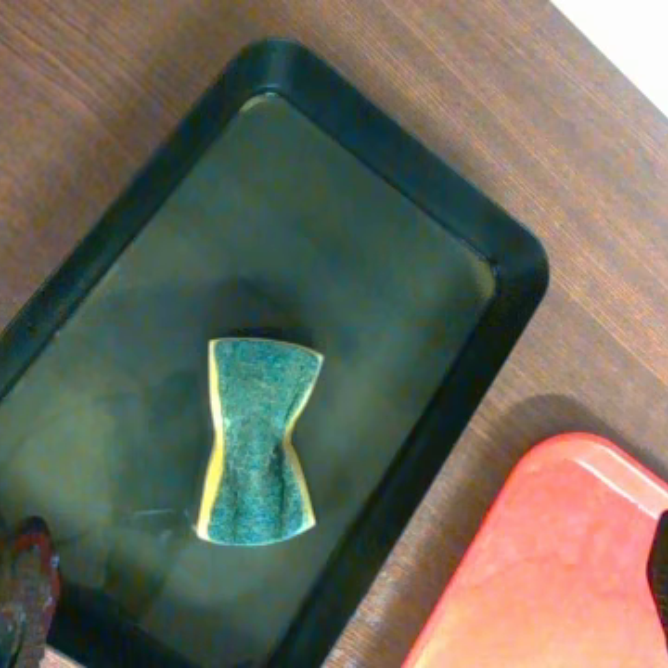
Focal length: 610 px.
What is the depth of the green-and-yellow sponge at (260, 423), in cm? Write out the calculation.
Real span ≈ 9.3 cm
Endpoints: (253, 545), (265, 338)
Span in the image = √((265 - 253)² + (545 - 338)²) = 207 px
Distance = focal length · real span / span in the image = 610 · 9.3 / 207 = 27.4 cm
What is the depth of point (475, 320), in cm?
34.0
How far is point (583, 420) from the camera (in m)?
0.36
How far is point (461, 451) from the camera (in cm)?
33.4
